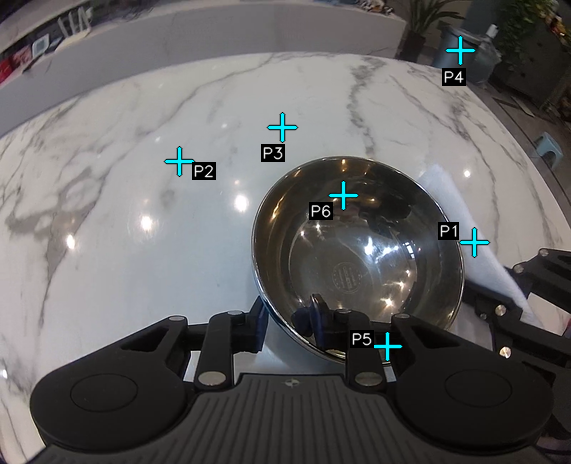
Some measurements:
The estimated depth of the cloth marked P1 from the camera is 138 mm.
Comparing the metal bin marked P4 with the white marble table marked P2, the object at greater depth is the metal bin.
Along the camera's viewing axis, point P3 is 276 mm out.
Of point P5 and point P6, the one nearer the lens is point P5.
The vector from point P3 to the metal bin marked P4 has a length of 1700 mm.
